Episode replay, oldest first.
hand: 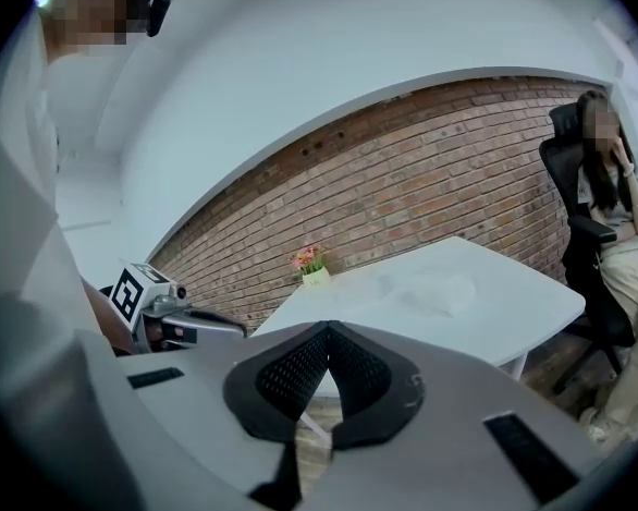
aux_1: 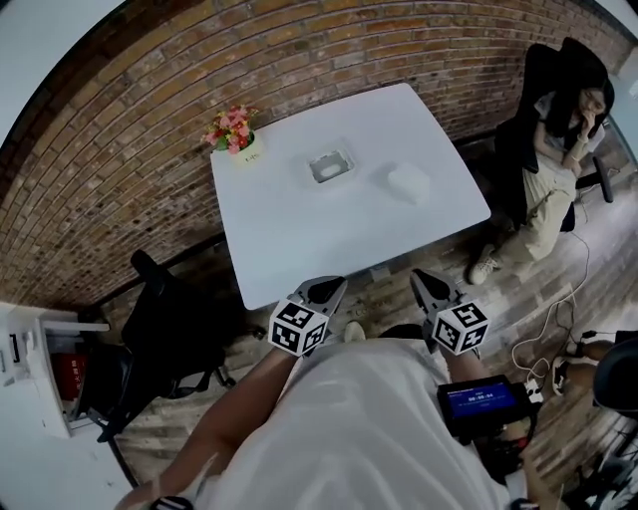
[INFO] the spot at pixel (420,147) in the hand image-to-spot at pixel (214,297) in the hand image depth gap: 648 millimeters.
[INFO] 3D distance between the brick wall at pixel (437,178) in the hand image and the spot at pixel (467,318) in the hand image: 631 millimeters.
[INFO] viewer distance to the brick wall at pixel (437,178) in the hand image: 576 millimeters.
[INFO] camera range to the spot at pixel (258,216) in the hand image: 896 millimeters.
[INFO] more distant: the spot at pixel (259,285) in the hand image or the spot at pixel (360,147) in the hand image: The spot at pixel (259,285) in the hand image.
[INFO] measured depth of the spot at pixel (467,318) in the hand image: 220 millimeters.
